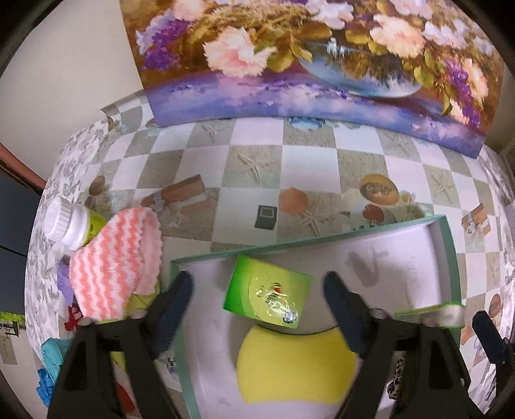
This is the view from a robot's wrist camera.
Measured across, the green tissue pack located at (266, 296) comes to 6.4 cm.
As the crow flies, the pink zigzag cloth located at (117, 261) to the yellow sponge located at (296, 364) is 19.5 cm.
